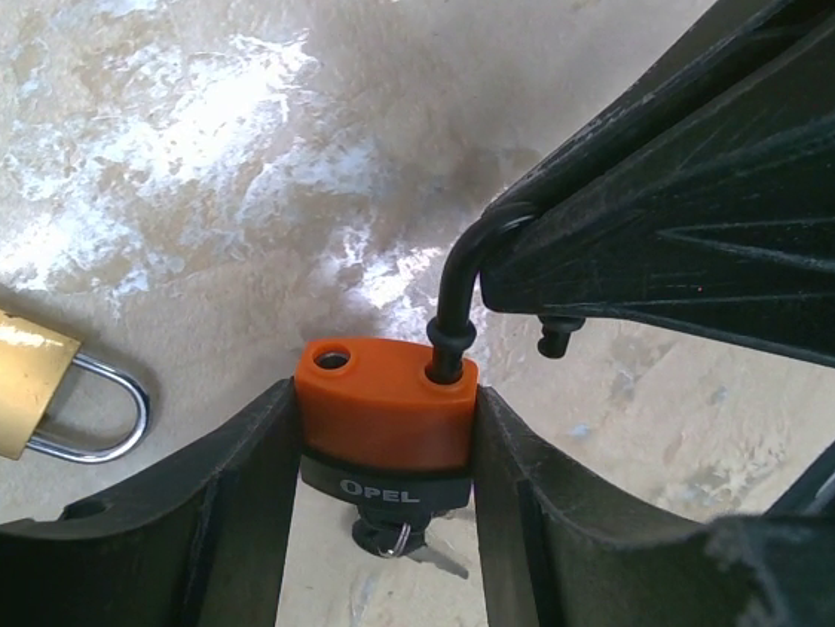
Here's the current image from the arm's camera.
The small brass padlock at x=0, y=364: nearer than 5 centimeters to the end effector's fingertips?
nope

